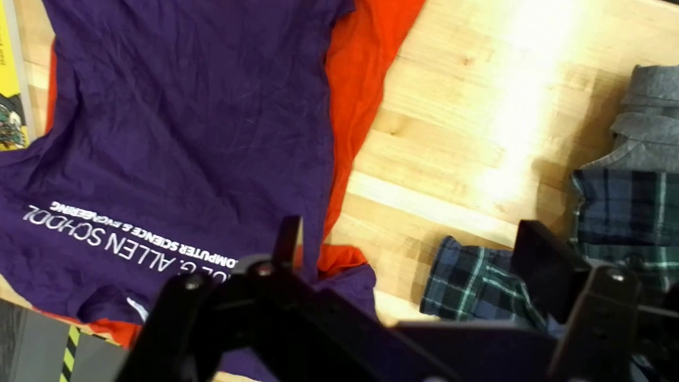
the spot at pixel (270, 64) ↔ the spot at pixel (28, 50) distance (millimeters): 317
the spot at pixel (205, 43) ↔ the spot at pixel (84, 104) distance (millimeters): 164
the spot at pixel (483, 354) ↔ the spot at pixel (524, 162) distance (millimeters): 378
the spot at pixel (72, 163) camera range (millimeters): 459
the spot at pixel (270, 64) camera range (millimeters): 398
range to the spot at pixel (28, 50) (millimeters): 472
